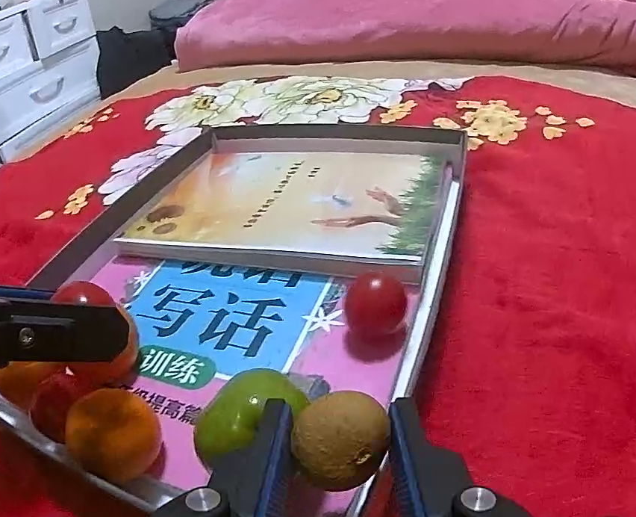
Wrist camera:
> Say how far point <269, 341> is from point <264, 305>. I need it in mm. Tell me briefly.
26 millimetres or so.
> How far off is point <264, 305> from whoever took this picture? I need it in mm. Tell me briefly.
About 234 millimetres.
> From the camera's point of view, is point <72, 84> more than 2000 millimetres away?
No
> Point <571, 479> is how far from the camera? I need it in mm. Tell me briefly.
Looks like 131 millimetres.
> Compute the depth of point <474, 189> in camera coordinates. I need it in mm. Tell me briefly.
Estimated at 295 millimetres.
